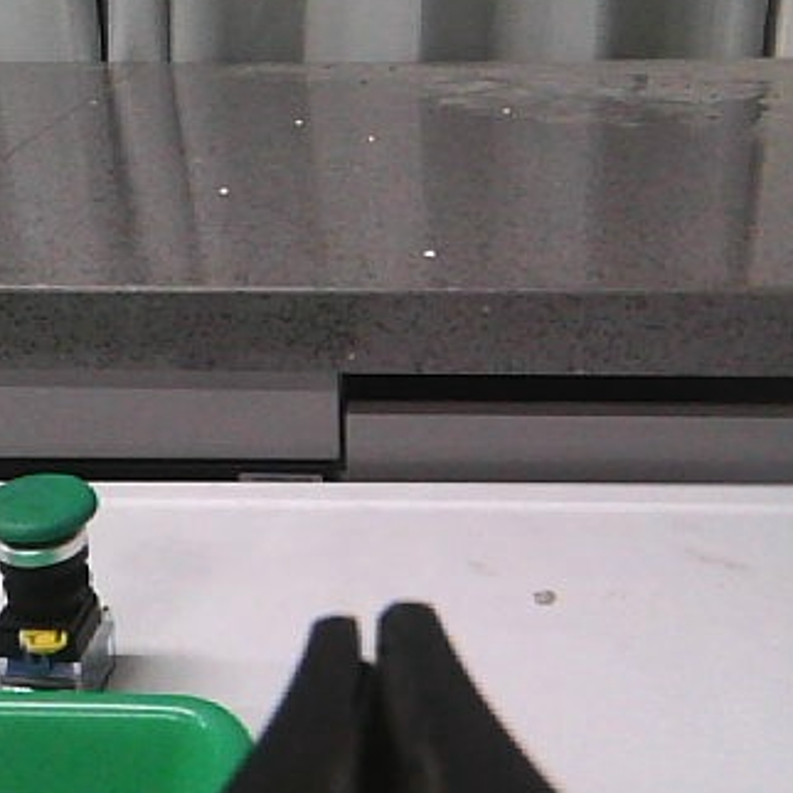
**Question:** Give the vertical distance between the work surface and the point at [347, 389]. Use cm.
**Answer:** 4.2 centimetres

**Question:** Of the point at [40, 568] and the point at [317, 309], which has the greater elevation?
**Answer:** the point at [317, 309]

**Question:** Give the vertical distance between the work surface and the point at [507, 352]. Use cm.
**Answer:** 6.8 centimetres

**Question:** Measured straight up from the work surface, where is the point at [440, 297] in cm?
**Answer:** 9.3 centimetres

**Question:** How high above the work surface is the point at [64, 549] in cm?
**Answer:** 6.4 centimetres

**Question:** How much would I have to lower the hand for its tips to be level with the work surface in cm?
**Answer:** 19.6 centimetres

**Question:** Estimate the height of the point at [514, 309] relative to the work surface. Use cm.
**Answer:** 8.8 centimetres

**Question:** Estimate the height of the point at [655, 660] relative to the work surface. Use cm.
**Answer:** 0.0 centimetres

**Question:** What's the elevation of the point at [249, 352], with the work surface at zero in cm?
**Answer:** 6.7 centimetres

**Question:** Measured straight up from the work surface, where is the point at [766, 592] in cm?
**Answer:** 0.0 centimetres

